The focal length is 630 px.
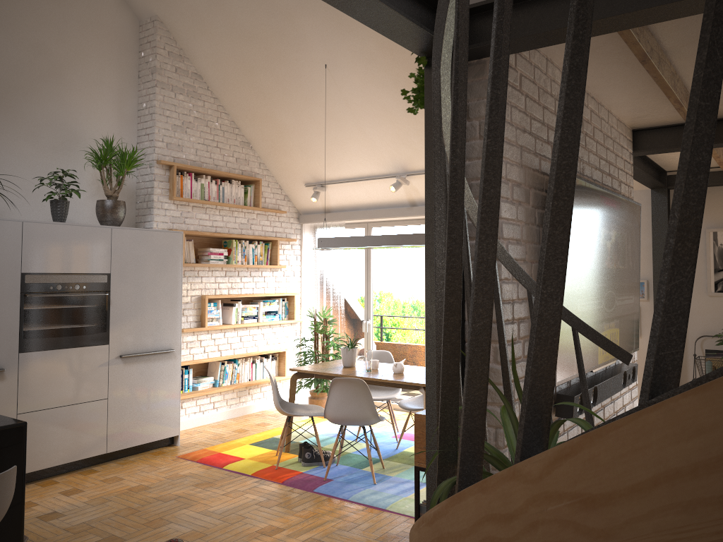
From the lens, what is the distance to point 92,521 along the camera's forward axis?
4.02 metres

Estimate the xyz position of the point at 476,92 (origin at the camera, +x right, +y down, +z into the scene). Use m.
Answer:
(0.41, -0.54, 2.23)

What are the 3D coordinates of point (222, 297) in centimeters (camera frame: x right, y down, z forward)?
(-153, 58, 685)

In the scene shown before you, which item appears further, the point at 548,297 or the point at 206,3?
the point at 206,3

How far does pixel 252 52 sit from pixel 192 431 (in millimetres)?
3875

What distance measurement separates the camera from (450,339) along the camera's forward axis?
4.20ft

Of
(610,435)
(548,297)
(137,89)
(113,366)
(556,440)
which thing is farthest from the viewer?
(137,89)

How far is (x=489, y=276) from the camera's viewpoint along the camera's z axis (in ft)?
3.51

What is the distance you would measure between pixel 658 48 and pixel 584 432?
2111mm

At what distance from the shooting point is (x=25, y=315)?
4.71 metres

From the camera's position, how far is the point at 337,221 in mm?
7716

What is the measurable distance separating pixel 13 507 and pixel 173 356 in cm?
296

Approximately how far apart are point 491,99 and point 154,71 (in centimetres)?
597

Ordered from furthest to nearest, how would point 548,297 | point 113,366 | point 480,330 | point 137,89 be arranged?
point 137,89 → point 113,366 → point 480,330 → point 548,297

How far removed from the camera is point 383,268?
762cm

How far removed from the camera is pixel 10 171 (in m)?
5.40

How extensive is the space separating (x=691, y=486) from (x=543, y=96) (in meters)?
2.15

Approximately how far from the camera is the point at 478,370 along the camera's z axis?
3.58ft

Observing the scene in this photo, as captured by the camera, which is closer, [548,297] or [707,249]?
[548,297]

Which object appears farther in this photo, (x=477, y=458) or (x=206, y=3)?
(x=206, y=3)

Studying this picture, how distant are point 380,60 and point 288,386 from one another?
4.17m

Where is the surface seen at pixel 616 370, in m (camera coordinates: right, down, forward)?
(1.29, 0.64, 3.18)

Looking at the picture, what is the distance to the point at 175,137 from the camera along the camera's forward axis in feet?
21.3
